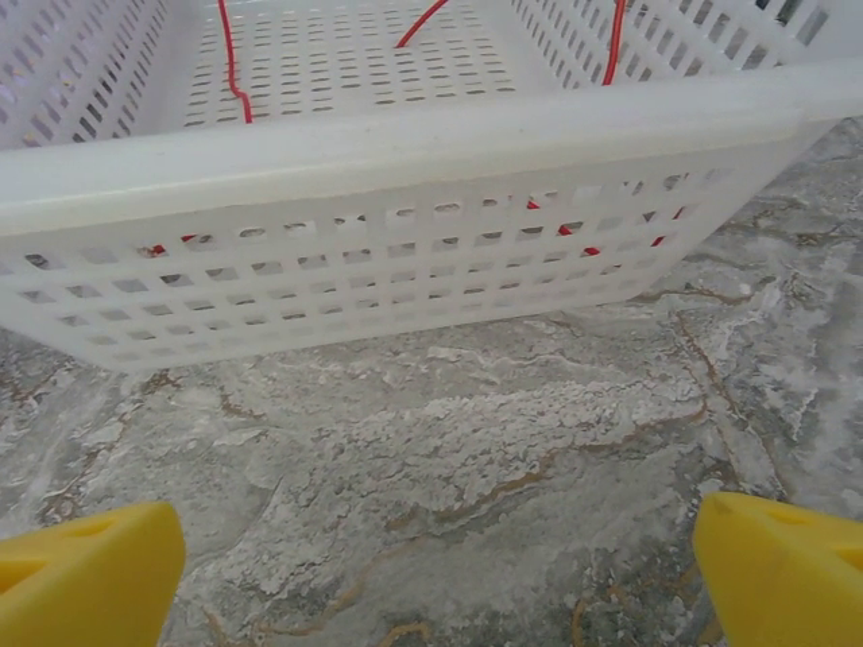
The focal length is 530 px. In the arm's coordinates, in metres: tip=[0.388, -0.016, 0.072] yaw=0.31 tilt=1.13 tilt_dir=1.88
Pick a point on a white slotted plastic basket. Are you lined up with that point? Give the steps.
White slotted plastic basket: at (405, 148)
Spot straight below the gripper: (441, 597)
Error right in the image: about -0.004 m
Error up in the image: about 0.039 m
Image right, in the arm's axes = (cos(yaw), sin(yaw)) = (cos(0.31), sin(0.31)) = (0.952, 0.305)
Image up, in the arm's axes = (-sin(yaw), cos(yaw)) = (-0.305, 0.952)
Move = error right * image right + error up * image up = -0.004 * (0.952, 0.305) + 0.039 * (-0.305, 0.952) = (-0.016, 0.036) m
Target = tip + move = (0.388, -0.016) + (-0.016, 0.036) = (0.372, 0.020) m
Distance to move = sqrt((-0.016)^2 + 0.036^2) = 0.039 m
Lined up (within 0.02 m)? 0.039 >= 0.02, so no
